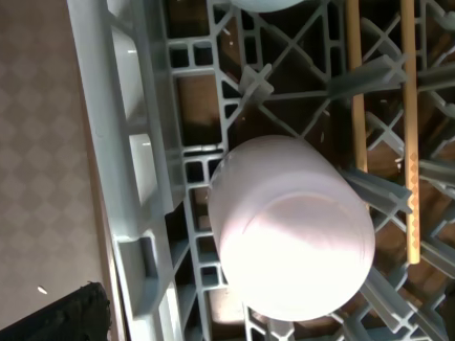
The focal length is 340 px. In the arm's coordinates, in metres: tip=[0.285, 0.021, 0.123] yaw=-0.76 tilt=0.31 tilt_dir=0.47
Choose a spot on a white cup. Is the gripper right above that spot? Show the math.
White cup: at (290, 221)
Where the gripper would land: (260, 276)
Offset right in the image ≈ 0.010 m
Offset up in the image ≈ 0.020 m
Image right, in the arm's axes = (cos(yaw), sin(yaw)) = (cos(-0.76), sin(-0.76)) = (0.725, -0.689)
Image up, in the arm's axes = (-sin(yaw), cos(yaw)) = (0.689, 0.725)
Move = offset right · image right + offset up · image up = 0.010 · (0.725, -0.689) + 0.020 · (0.689, 0.725) = (0.021, 0.008) m
Target = tip + move = (0.285, 0.021) + (0.021, 0.008) = (0.306, 0.029) m
Distance to move = √(0.021² + 0.008²) = 0.022 m
Lined up (within 0.02 m)? 0.022 ≥ 0.02, so no
